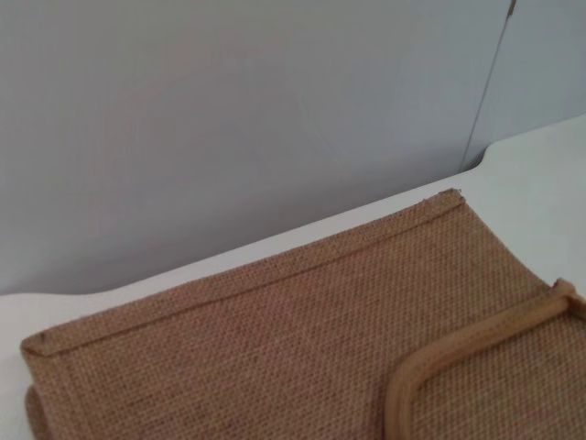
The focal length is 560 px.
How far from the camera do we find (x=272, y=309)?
0.274 m

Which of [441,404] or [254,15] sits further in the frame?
[254,15]

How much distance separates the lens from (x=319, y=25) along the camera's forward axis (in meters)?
0.319

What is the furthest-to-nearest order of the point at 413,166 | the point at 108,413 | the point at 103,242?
the point at 413,166, the point at 103,242, the point at 108,413

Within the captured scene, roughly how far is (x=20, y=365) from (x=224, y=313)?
0.324 feet

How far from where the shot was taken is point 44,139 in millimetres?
271

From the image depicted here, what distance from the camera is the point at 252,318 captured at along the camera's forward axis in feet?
0.883

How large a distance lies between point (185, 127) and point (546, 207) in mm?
267

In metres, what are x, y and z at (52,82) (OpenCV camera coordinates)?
(-0.107, -0.064, 0.257)

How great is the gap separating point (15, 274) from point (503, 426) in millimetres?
255

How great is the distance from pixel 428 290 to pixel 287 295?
0.247 ft

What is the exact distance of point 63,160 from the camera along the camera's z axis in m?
0.282

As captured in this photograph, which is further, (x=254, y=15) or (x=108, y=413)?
(x=254, y=15)

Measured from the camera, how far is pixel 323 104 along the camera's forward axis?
0.354m

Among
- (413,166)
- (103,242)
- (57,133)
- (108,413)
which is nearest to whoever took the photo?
(108,413)

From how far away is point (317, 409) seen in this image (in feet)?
0.787

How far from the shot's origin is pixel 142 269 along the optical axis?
0.350 metres

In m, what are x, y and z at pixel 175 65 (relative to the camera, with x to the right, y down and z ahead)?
(-0.056, -0.079, 0.284)

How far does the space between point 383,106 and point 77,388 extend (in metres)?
0.262

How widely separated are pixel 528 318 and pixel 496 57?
0.229 metres

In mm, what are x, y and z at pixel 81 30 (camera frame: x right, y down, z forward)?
(-91, -85, 250)

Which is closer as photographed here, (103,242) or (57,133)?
(57,133)

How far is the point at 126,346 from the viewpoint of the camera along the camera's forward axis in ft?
0.822
